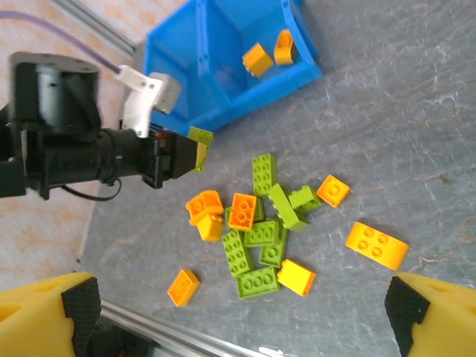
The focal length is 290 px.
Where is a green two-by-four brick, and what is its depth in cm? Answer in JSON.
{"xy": [260, 282], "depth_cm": 40.0}
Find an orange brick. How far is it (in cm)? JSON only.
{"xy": [243, 206], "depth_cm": 42.6}
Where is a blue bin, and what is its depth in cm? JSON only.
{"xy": [198, 46], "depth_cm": 47.4}
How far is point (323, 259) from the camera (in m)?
0.371
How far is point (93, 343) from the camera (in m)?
0.481
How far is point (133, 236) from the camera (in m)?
0.612
